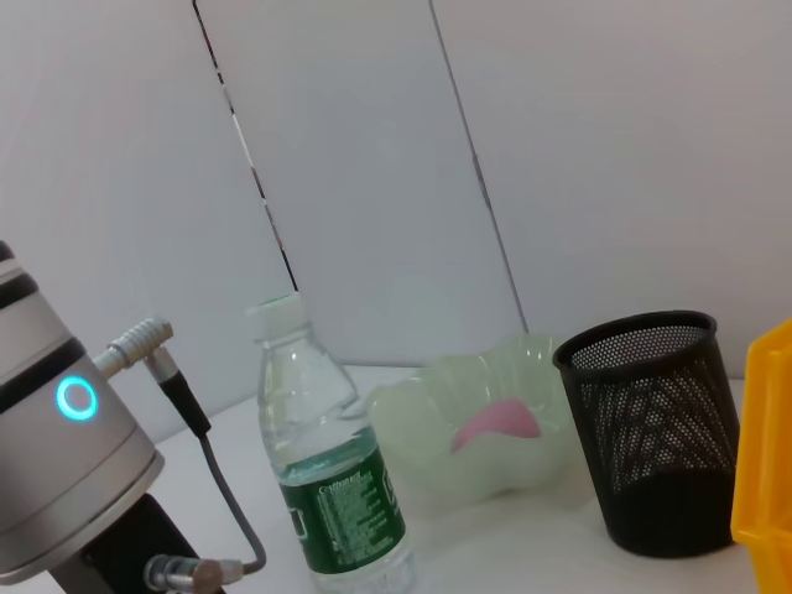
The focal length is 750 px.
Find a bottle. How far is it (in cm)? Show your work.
Location: (324, 464)
Endpoints: (272, 469), (374, 432)
Size in the image = sqrt((374 - 272)^2 + (469 - 432)^2) = 109 px
Physical size ≈ 5.9 cm
Distance from the camera = focal length * physical size / size in the image = 750 * 5.9 / 109 = 40.6 cm
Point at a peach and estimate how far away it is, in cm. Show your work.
Location: (498, 422)
Endpoints: (460, 429), (534, 416)
Size in the image = sqrt((534 - 460)^2 + (429 - 416)^2) = 75 px
Physical size ≈ 5.1 cm
Distance from the camera = focal length * physical size / size in the image = 750 * 5.1 / 75 = 51.0 cm
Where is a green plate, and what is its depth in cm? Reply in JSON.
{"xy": [408, 415], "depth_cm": 60.0}
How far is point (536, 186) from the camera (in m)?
0.638
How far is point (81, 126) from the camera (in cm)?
87.2
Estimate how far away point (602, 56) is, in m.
0.549
